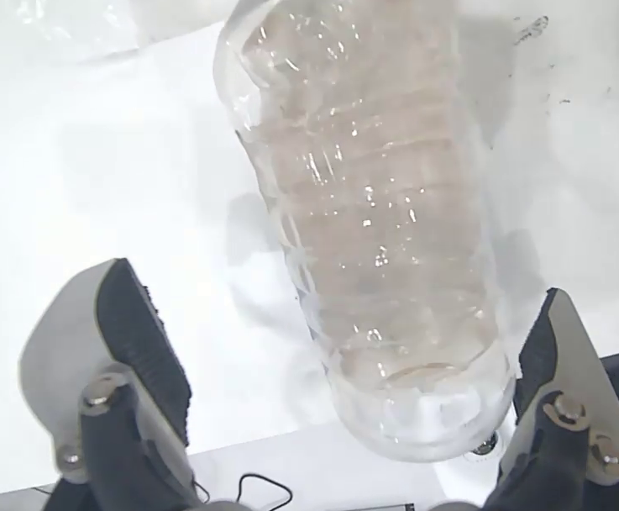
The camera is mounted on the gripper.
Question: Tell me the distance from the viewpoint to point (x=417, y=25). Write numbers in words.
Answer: nine centimetres

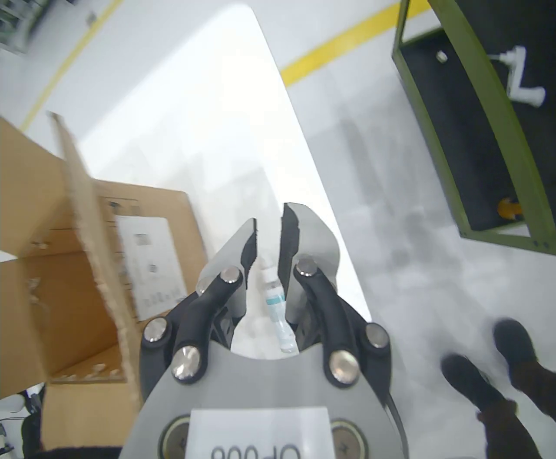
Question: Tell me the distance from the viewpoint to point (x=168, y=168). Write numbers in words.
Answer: forty centimetres

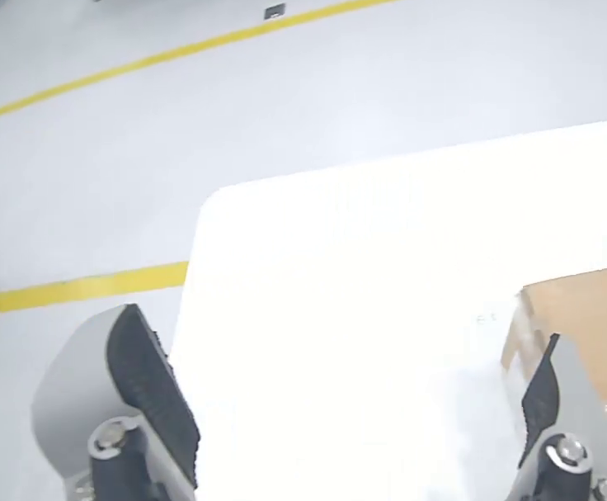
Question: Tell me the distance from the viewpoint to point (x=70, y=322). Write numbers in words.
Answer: one hundred fifty centimetres

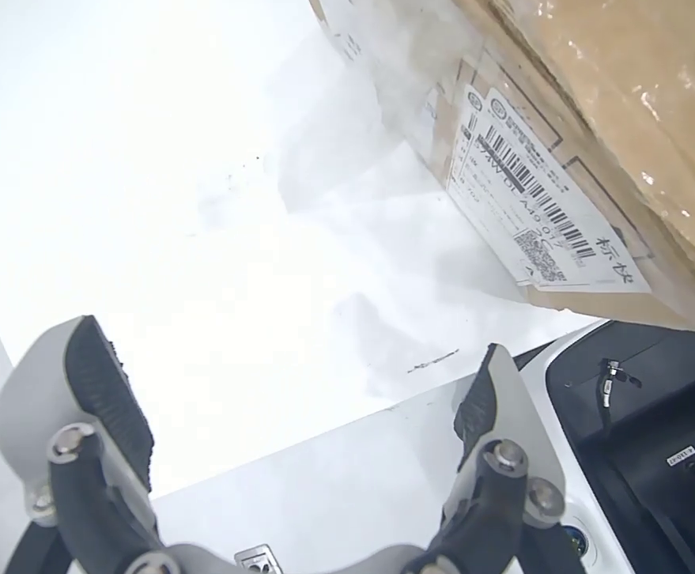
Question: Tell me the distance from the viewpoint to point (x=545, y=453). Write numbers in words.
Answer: nine centimetres

